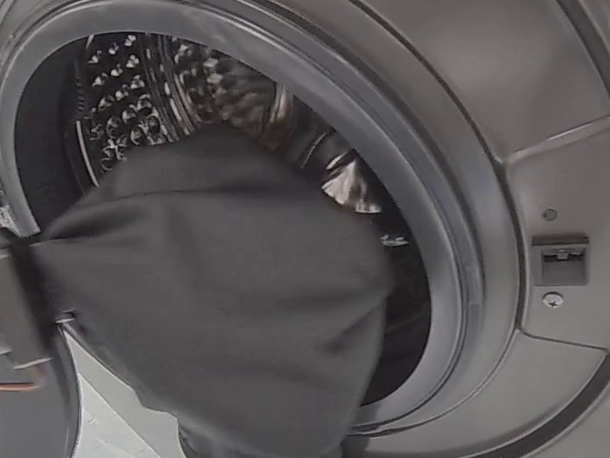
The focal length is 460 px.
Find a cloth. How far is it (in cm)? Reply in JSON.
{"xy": [205, 268], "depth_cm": 17.8}
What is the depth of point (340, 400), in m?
0.19
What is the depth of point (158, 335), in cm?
18.1
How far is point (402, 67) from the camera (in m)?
0.14
